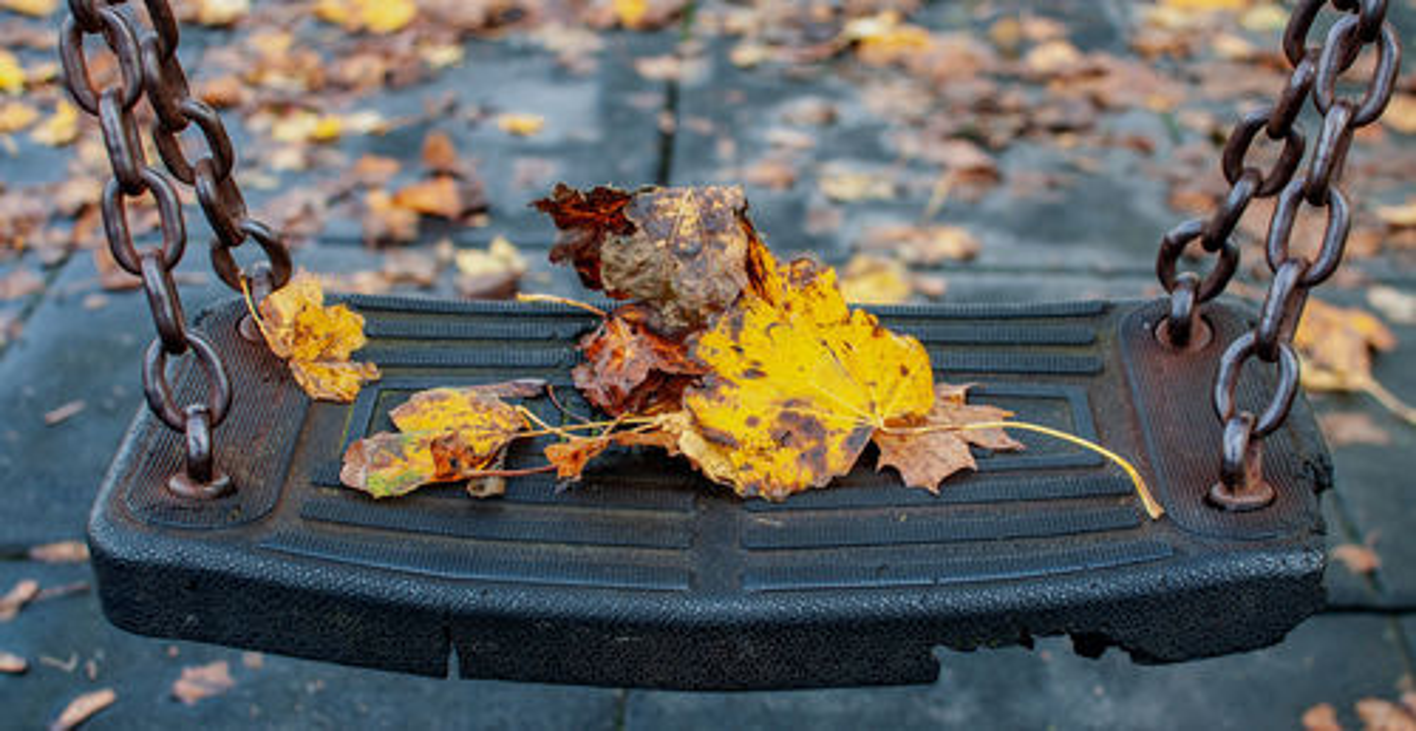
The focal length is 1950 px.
How far should the jaws open to grab the yellow maple leaf near (797, 383)? No need to be exact.

About 0.08 m.

What's your best estimate of how long the leaf stem near (1063, 437) is? No need to be exact.

About 0.10 m.

Quick question, how long is the black rubber swing seat near (703, 545)? No need to be exact.

About 0.42 m.

